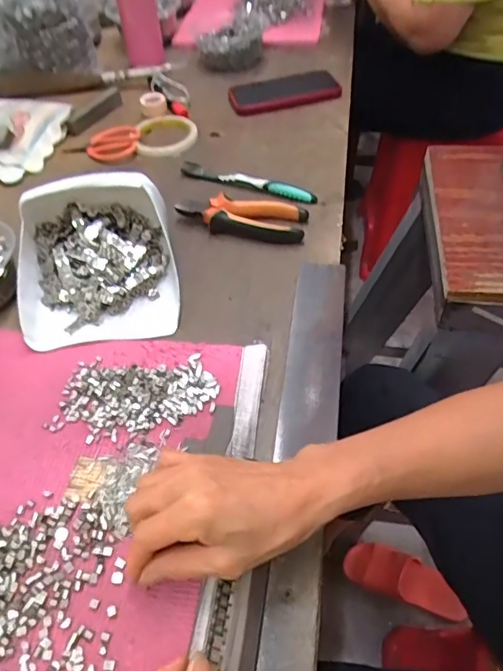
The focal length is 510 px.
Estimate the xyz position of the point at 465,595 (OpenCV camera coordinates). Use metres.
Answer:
(0.223, 0.271, 0.530)

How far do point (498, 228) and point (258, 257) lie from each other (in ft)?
1.001

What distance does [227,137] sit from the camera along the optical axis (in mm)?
732

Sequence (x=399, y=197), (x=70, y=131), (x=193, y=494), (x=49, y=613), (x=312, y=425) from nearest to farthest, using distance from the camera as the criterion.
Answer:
(x=193, y=494)
(x=49, y=613)
(x=312, y=425)
(x=70, y=131)
(x=399, y=197)

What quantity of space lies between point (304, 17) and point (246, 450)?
905 millimetres

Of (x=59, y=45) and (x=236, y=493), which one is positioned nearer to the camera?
(x=236, y=493)

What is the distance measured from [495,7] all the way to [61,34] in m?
0.761

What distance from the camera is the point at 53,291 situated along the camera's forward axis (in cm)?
51.4

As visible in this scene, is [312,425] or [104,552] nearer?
[104,552]

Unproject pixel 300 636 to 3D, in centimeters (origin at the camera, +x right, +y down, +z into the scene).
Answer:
(3.2, 19.5, 32.9)

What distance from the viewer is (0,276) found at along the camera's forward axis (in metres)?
0.506

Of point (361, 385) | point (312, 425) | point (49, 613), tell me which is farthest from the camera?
point (361, 385)

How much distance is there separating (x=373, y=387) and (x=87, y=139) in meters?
0.530

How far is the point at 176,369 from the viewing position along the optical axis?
45.1cm

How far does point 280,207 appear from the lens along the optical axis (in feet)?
1.930

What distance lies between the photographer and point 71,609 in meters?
0.334

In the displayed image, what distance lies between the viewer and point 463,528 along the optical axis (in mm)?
500

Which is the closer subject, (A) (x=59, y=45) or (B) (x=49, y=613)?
(B) (x=49, y=613)

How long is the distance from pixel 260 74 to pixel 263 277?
0.509 meters

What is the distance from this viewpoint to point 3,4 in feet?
2.450

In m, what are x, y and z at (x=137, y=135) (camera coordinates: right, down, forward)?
(-0.162, -0.284, 0.723)

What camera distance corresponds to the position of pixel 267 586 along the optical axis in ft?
1.115

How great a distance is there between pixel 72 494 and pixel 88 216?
30.7 cm
